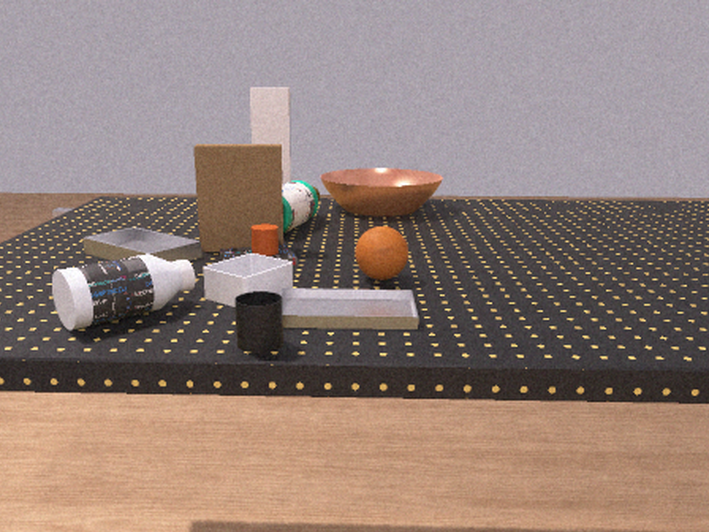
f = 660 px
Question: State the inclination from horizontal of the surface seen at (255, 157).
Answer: 90°

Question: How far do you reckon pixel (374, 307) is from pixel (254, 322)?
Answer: 14.6 cm

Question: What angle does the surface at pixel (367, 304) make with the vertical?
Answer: 87°

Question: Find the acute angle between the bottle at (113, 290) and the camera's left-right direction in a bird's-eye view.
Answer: 43°

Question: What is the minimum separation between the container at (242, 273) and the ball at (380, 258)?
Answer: 7.6 cm

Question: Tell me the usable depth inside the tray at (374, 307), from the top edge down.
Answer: 1.0 cm

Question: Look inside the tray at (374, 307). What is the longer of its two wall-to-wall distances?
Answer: 12.2 cm

